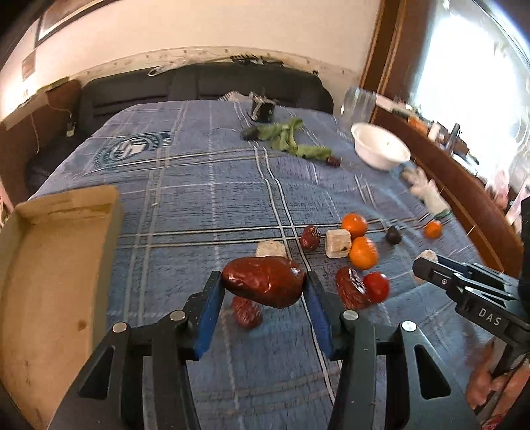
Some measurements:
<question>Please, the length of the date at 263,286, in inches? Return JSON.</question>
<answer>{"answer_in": 1.8}</answer>
